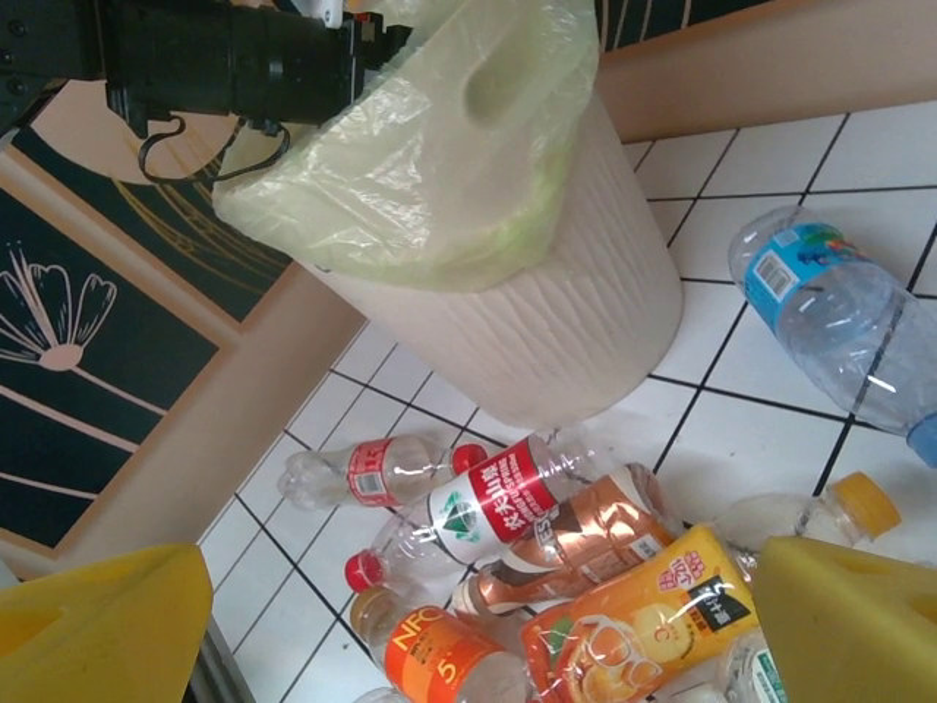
My fingers vs the bin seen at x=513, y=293: how far apart, left to right?
(a) right by 2.5 centimetres
(b) left by 2.5 centimetres
-> (a)
Quick check: fingertips to the red-labelled bottle, along the approach axis, how far?
(a) 64.0 centimetres
(b) 24.5 centimetres
(c) 15.1 centimetres
(d) 39.6 centimetres
-> (b)
how far do the fingers have to go forward to get to the bin
(a) 28.0 centimetres
(b) 59.5 centimetres
(c) 126.4 centimetres
(d) 13.2 centimetres
-> (a)
Left/right offset of the red-labelled bottle with respect to the end effector?
(a) left by 2.3 centimetres
(b) right by 2.3 centimetres
-> (b)
